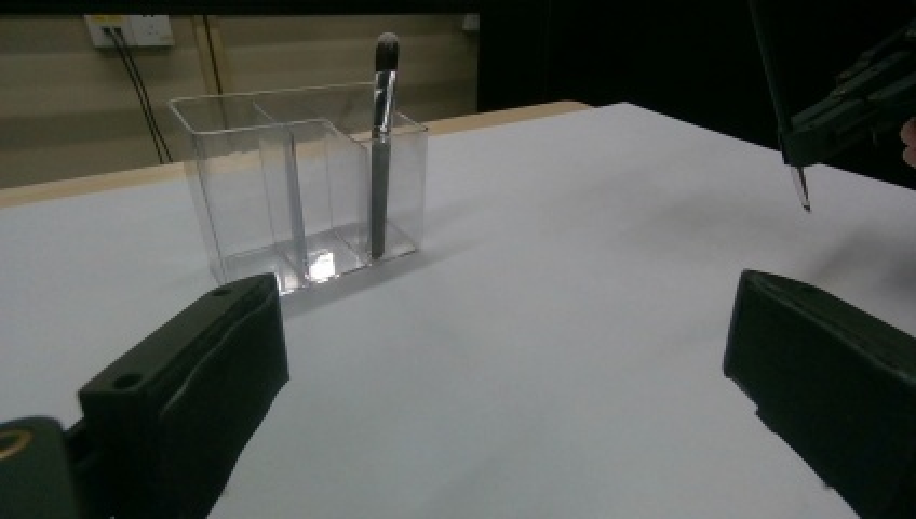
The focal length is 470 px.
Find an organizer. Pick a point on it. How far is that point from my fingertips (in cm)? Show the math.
Where the fingertips would meet: at (498, 290), depth ≈ 11.4 cm
Organizer: at (281, 141), depth ≈ 22.8 cm
Ahead = object depth - fingertip depth = 22.8 - 11.4 = 11.4 cm
Right of the fingertips ≈ -9.6 cm
Down from the fingertips ≈ -6.5 cm
Straight-line distance = sqrt(ahead^2 + right^2 + down^2) = sqrt(11.4^2 + (-9.6)^2 + (-6.5)^2) = 16.3 cm
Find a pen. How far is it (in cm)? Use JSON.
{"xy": [385, 48], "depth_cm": 29.1}
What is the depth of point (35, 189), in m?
0.397
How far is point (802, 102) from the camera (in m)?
0.863
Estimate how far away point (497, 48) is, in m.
1.397
